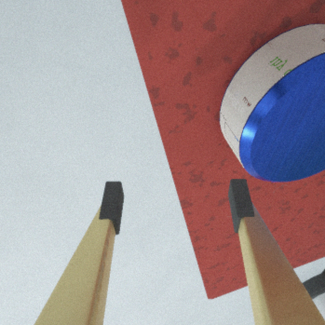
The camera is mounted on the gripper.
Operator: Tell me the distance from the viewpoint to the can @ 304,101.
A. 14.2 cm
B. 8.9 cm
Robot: A. 14.2 cm
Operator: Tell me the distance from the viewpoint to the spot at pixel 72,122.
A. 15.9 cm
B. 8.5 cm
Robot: A. 15.9 cm
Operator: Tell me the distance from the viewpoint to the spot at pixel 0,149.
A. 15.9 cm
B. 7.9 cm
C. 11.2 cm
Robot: A. 15.9 cm
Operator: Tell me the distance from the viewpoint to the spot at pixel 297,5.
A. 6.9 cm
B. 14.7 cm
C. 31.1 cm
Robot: B. 14.7 cm
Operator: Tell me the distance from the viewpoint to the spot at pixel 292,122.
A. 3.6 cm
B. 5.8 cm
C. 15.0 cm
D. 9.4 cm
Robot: C. 15.0 cm
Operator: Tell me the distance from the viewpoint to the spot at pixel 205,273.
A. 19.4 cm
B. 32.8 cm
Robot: B. 32.8 cm
